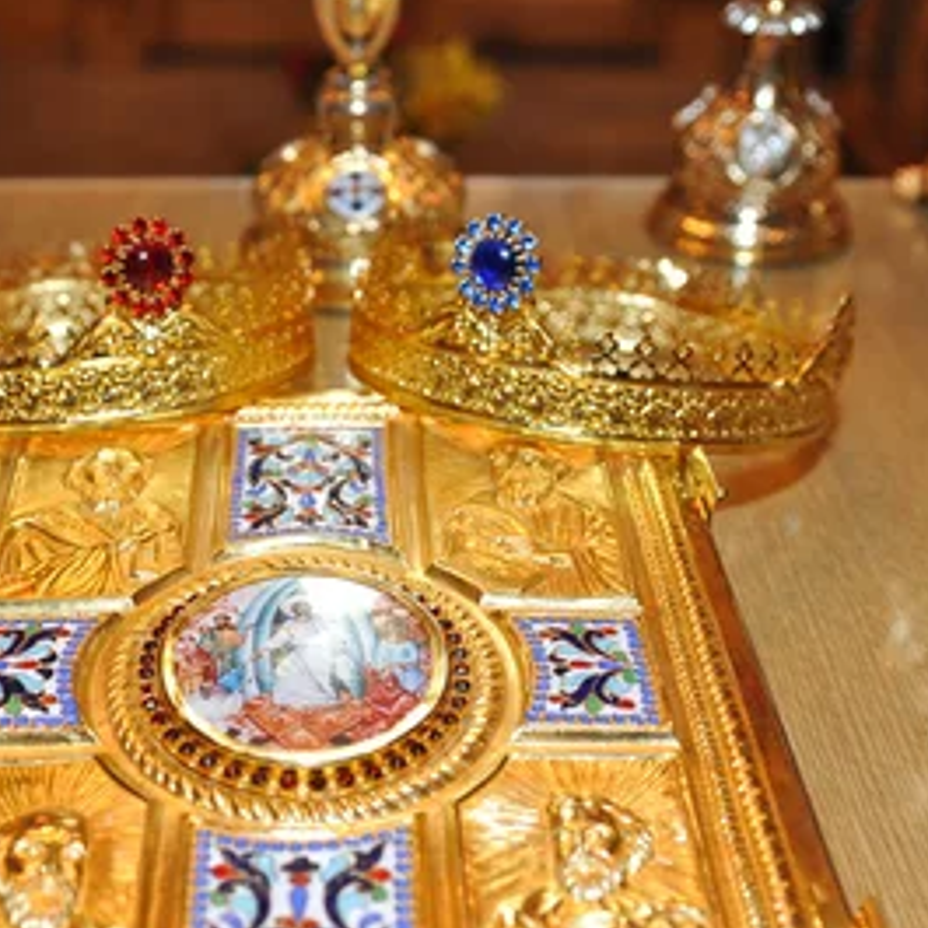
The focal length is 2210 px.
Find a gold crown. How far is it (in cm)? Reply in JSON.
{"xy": [593, 344], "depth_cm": 70.6}
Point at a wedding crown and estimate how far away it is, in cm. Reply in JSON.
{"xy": [78, 334], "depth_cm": 72.0}
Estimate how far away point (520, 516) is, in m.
0.676
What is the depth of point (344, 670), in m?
0.598
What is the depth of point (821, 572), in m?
0.710
